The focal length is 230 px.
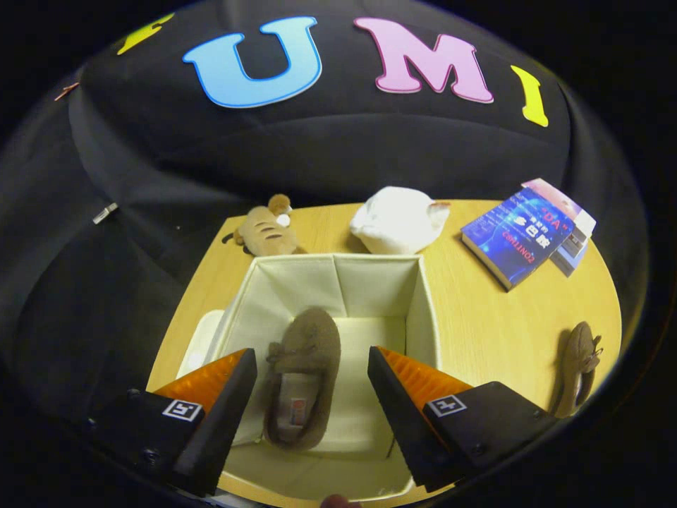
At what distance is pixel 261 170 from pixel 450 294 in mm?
558

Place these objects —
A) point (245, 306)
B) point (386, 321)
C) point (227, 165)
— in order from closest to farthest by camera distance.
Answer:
point (245, 306)
point (386, 321)
point (227, 165)

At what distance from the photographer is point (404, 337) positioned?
1.011 feet

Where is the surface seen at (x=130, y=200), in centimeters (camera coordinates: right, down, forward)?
(-65.7, -21.1, 50.0)

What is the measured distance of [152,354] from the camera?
50.2cm

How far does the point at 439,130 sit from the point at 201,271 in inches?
29.81

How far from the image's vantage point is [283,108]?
1.394 ft

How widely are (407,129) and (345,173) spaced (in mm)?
217

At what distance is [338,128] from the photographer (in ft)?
1.57

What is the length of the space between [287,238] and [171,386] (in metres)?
0.39

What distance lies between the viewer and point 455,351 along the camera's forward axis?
0.960 feet

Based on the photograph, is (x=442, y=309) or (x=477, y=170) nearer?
(x=442, y=309)

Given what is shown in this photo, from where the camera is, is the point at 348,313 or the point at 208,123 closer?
the point at 348,313

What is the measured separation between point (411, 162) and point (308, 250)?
1.251ft

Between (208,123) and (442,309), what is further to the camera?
(208,123)

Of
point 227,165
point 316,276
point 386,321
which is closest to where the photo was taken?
point 316,276

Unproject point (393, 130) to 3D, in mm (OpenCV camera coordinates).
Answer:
(144, -346, 483)

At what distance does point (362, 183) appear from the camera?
59.8 cm

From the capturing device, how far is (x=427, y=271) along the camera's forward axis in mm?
402

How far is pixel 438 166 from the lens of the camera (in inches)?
21.92

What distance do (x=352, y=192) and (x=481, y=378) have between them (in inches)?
22.77

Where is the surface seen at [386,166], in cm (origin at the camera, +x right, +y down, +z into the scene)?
(12.9, -26.3, 56.0)

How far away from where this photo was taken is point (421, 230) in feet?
1.20
